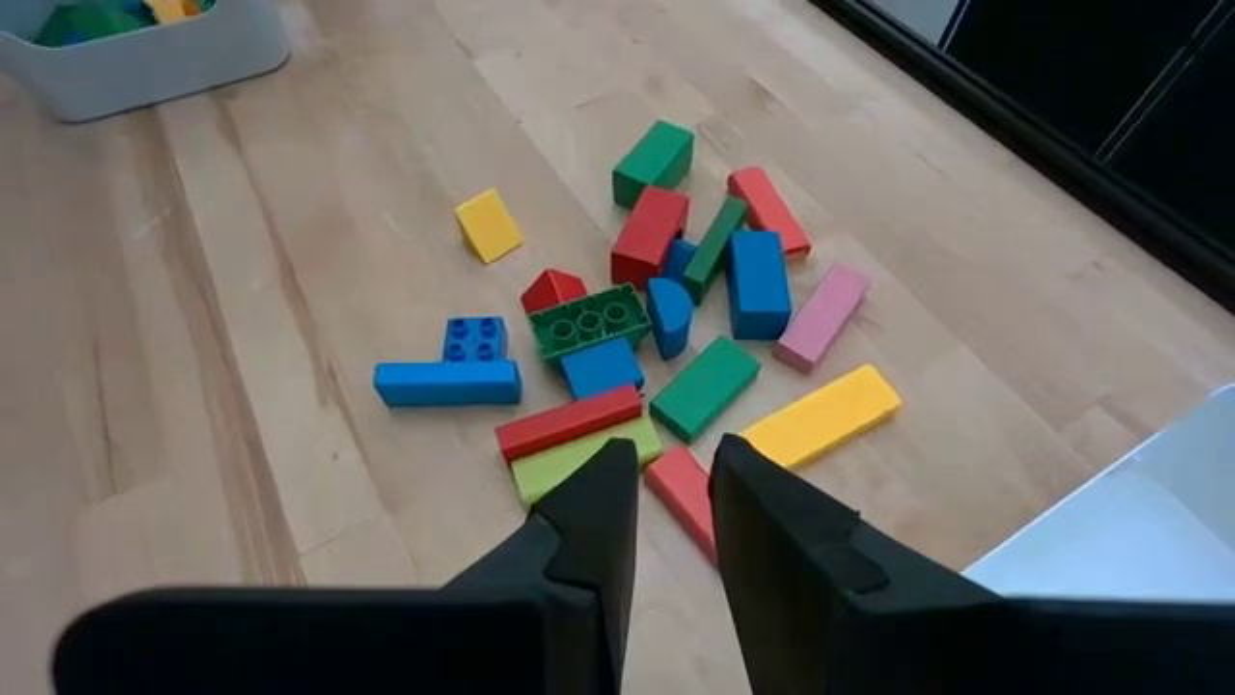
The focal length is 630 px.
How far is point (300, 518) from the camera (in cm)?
31.6
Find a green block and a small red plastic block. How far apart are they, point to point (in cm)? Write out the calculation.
Green block: at (718, 375), depth: about 34.6 cm
Small red plastic block: at (653, 228), depth: about 38.1 cm
Difference in the image plane: about 9.5 cm
Depth difference = 38.1 - 34.6 = 3.5 cm
Straight-line distance = sqrt(difference in the image plane^2 + depth difference^2) = sqrt(9.5^2 + 3.5^2) = 10.1 cm
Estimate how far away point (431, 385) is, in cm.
33.1
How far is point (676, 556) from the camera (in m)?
0.306
